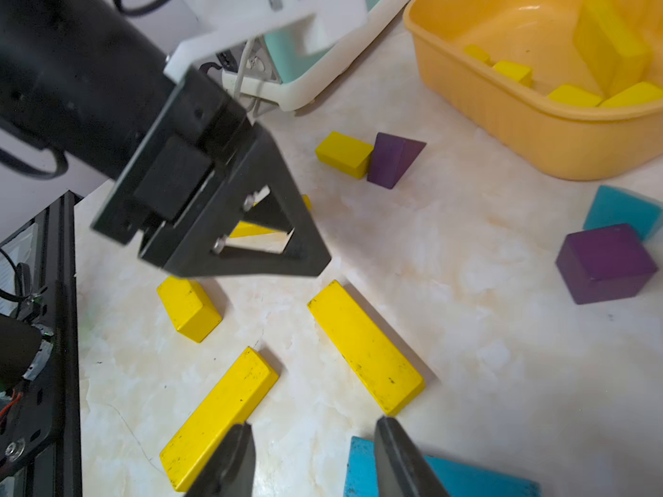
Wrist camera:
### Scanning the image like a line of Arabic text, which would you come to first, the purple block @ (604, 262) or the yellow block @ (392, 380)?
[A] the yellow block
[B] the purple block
[B]

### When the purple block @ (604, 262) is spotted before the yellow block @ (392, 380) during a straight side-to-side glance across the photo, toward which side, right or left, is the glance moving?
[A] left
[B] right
[A]

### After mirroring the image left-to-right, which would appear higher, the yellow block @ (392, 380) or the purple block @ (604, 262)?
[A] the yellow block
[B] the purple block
[B]

